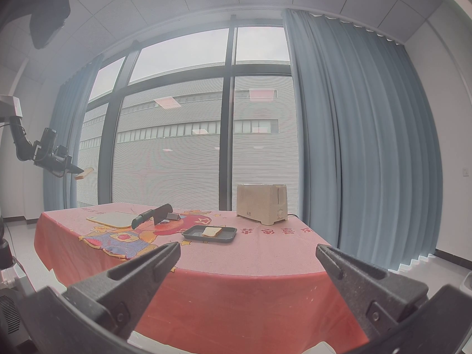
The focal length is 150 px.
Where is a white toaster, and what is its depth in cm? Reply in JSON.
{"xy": [261, 203], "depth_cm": 58.0}
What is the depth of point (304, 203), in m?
0.96
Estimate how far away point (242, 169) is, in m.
1.18
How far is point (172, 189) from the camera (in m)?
1.25
